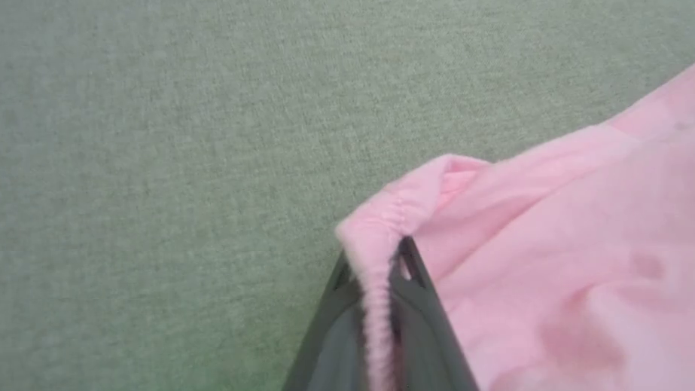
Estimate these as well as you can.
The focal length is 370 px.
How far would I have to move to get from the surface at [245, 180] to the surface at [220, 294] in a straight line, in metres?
0.038 meters.
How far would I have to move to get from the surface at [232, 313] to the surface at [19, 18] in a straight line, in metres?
0.156 meters.
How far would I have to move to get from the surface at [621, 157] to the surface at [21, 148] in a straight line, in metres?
0.217 meters.
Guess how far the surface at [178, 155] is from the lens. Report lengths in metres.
0.127 meters.
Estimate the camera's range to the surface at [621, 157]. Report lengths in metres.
0.136 meters.
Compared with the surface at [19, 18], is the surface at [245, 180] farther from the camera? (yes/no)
No.
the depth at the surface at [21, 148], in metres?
0.126 meters.
